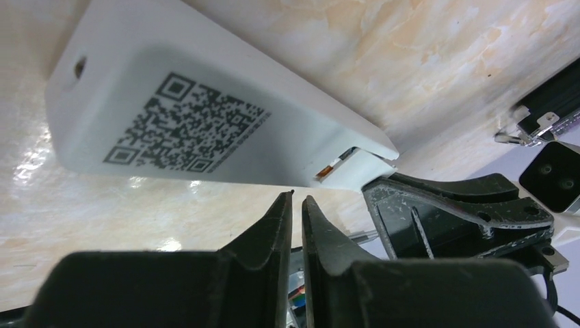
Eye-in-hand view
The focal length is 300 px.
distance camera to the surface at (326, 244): 84 millimetres
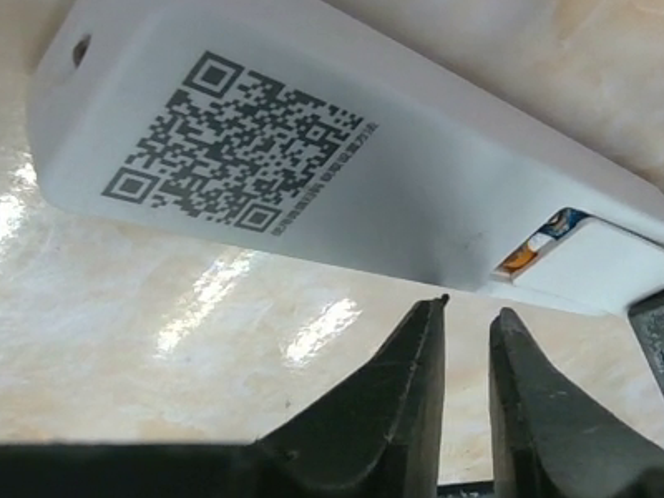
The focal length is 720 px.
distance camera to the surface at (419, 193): 116 millimetres
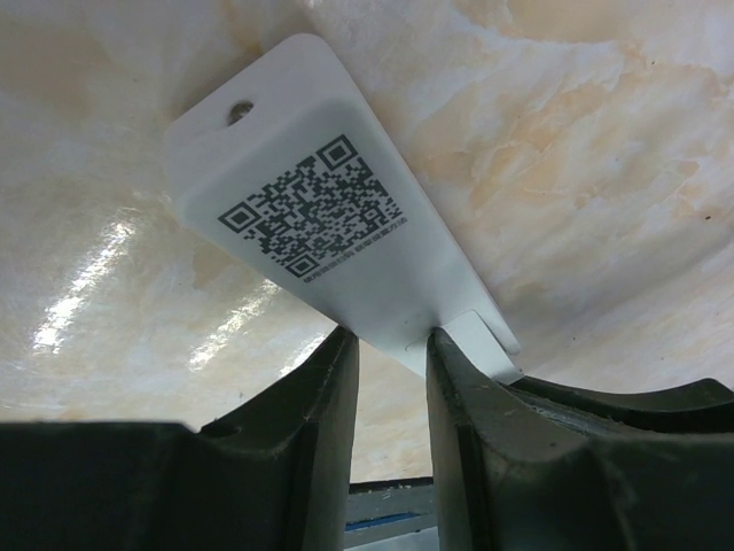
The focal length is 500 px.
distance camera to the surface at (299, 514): 62 millimetres
